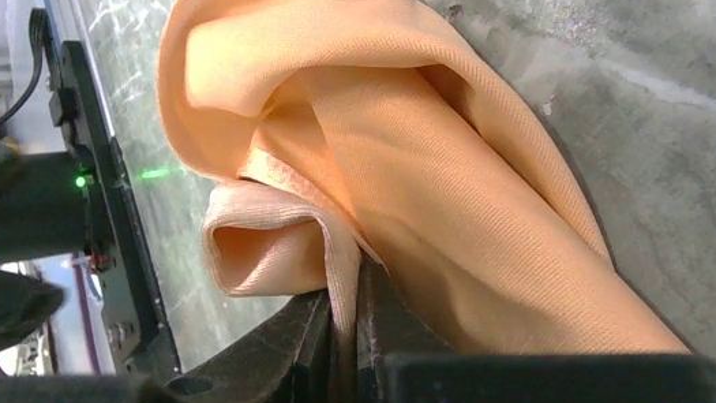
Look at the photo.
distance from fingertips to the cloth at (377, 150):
4.4 centimeters
